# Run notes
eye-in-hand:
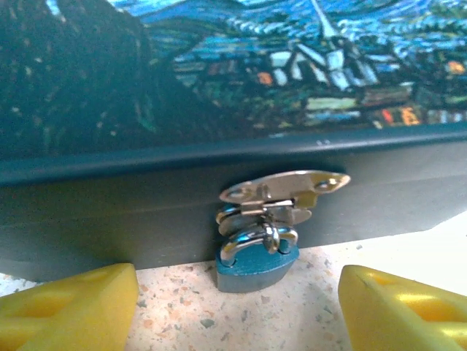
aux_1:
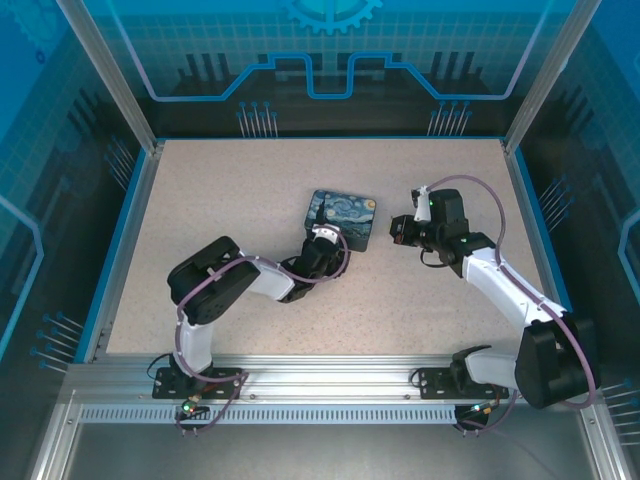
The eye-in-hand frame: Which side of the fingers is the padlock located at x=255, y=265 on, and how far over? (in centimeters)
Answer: Estimate: 0.5 centimeters right.
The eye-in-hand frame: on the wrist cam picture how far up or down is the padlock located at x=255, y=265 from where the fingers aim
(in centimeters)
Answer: Looks like 1.2 centimeters up.
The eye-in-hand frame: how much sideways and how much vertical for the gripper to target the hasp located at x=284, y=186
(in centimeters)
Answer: Needs 0.9 centimeters right and 4.6 centimeters up to point at the hasp located at x=284, y=186.
